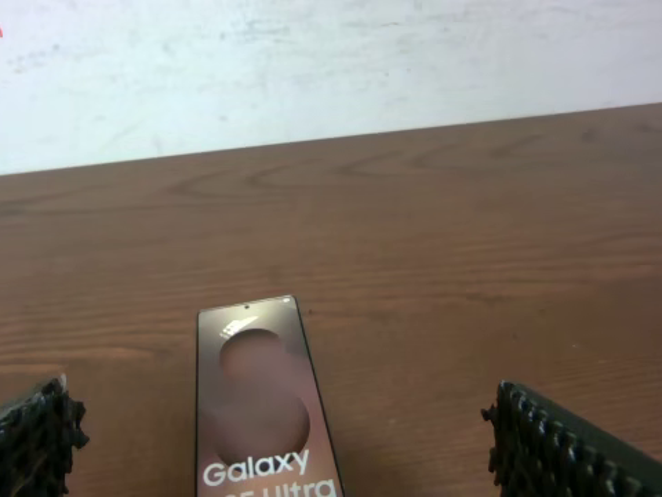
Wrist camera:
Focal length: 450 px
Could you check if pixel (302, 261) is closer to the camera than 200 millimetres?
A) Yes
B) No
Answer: B
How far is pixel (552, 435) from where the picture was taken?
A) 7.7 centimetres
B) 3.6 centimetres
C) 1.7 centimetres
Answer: A
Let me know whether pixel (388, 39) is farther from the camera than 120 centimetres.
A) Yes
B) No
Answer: B
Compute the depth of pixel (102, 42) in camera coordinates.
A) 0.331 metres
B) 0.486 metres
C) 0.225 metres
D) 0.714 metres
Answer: B
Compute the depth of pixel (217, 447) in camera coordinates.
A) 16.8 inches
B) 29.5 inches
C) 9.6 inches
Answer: C
